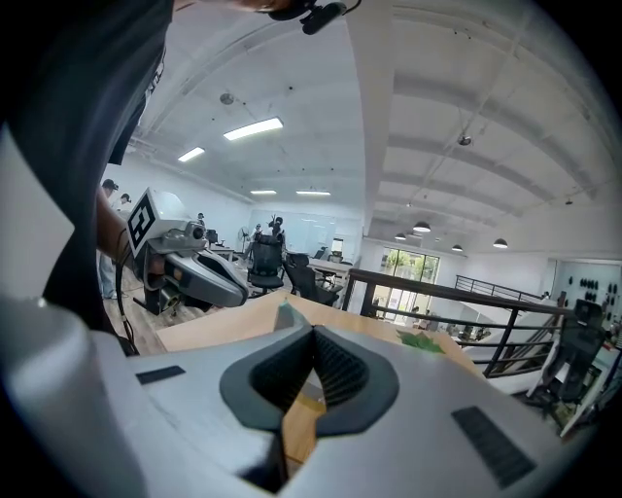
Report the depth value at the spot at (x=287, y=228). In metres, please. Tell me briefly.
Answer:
Looks like 5.81 m.
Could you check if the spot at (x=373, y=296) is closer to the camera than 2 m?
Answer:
Yes
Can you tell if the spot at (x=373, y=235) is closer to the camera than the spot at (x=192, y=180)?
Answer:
No
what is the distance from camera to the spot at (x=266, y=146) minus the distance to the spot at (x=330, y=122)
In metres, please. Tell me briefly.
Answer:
My estimate is 1.06 m.
